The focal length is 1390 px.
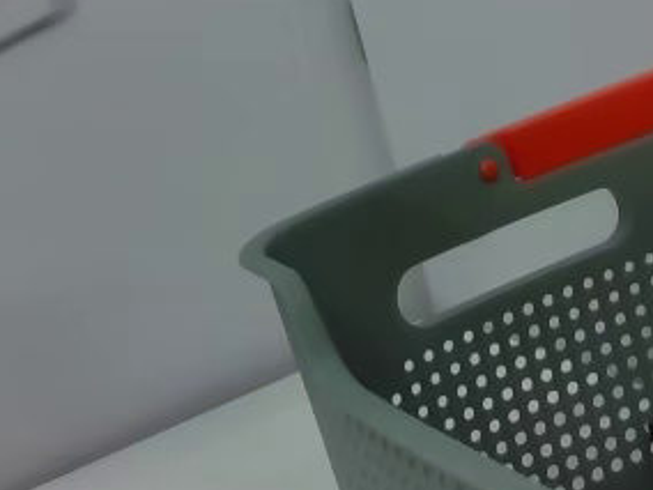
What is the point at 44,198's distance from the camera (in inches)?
35.14

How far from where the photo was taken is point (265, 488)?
799 mm

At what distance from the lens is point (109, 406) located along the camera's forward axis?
0.93 metres

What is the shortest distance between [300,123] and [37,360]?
9.33 inches

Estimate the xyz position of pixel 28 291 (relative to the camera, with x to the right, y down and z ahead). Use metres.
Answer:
(-0.193, 0.030, 0.900)

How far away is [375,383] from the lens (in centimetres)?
57.4

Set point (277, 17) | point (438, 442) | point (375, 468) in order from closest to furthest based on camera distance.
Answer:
point (438, 442) → point (375, 468) → point (277, 17)

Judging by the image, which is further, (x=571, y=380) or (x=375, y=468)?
(x=571, y=380)

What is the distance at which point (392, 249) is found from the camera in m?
0.57

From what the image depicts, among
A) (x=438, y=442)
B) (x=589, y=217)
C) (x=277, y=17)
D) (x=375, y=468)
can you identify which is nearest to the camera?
(x=438, y=442)

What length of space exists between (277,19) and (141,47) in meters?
0.10

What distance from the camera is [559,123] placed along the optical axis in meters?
0.60

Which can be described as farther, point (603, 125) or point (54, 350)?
point (54, 350)

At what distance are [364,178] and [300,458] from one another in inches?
9.22

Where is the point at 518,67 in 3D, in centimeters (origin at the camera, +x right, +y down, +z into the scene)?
(11.0, -10.2, 79.8)

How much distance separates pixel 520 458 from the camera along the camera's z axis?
0.61 metres

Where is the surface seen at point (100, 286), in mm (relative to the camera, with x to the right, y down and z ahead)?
(-150, 27, 917)

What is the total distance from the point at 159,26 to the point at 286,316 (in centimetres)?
44.4

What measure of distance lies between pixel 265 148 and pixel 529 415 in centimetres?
38.5

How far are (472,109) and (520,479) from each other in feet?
1.67

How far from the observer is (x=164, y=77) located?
2.978 feet

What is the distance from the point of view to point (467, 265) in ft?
3.10

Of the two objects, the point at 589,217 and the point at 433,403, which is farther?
the point at 589,217
